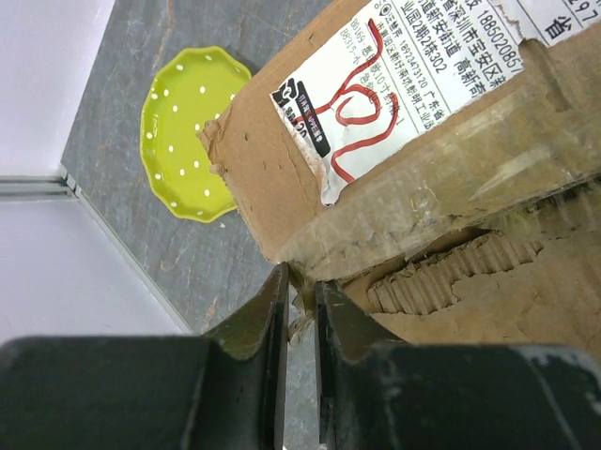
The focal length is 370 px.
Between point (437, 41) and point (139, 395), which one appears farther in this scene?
point (437, 41)

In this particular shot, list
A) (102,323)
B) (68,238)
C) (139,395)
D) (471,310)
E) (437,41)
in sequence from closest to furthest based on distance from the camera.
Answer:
1. (139,395)
2. (437,41)
3. (471,310)
4. (102,323)
5. (68,238)

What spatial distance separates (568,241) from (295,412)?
0.37m

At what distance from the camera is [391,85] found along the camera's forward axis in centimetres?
13.7

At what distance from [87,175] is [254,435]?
0.61 m

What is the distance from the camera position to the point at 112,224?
55.2 centimetres

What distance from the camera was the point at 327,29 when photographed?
148 mm

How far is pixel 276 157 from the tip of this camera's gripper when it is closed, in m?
0.05

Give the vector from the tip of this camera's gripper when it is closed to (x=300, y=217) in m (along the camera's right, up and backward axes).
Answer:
(-0.001, 0.023, -0.008)

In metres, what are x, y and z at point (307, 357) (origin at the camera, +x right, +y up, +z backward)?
(0.001, -0.144, -0.405)

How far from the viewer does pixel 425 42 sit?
0.427 feet

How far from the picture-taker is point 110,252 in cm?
61.6

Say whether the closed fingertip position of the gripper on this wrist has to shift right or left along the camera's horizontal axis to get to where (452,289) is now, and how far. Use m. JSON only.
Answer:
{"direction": "right", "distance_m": 0.062}

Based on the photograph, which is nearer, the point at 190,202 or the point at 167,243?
the point at 190,202

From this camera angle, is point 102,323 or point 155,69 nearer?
point 155,69

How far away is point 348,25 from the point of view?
0.14 meters

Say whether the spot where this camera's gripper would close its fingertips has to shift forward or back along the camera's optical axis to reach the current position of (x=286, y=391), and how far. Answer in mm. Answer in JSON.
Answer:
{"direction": "forward", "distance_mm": 275}

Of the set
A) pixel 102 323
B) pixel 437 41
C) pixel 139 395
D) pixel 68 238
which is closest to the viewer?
pixel 139 395

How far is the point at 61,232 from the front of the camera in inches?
23.33

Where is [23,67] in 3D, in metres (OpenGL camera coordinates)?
(-0.387, 0.217, -0.498)

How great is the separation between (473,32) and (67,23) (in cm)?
57.7

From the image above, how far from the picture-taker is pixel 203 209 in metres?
0.44

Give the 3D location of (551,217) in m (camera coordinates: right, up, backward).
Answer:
(0.088, 0.003, -0.131)

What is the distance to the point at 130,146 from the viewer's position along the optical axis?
51.2 cm

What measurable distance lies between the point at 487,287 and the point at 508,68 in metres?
0.08

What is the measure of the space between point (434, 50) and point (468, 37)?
11 mm
